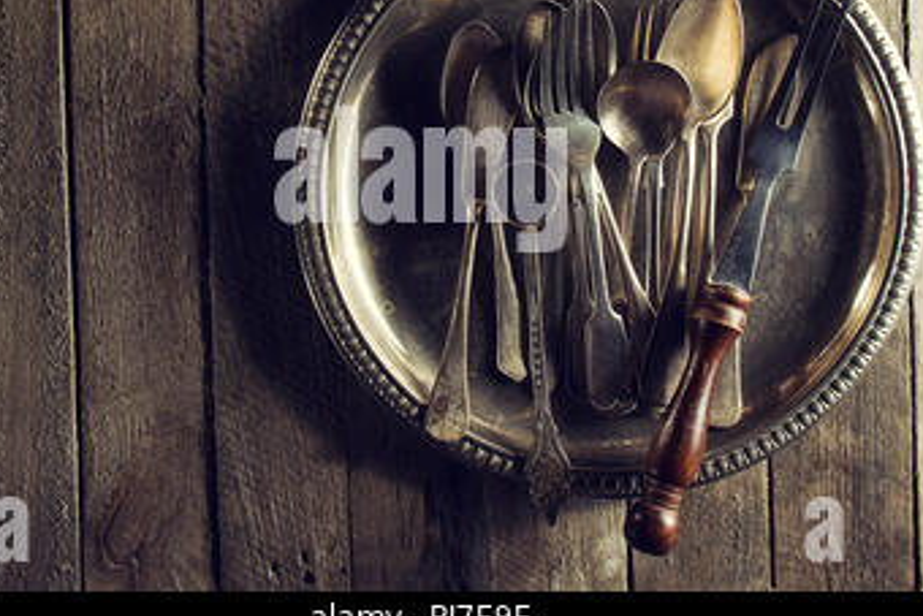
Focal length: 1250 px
How much distance separates the camera from the engraved cutlery handle located at <547, 430>?
Answer: About 61.8 cm.
Which of the two, the silver fork located at <585, 204> or the engraved cutlery handle located at <547, 430>, is bigger when measured along its longest axis?
Answer: The silver fork.
Let me know the depth of the silver fork located at <585, 204>.
Answer: About 61.5 cm.
Distance from the fork located at <728, 297> to the spoon located at <709, 82>?
Answer: About 10.8 cm.
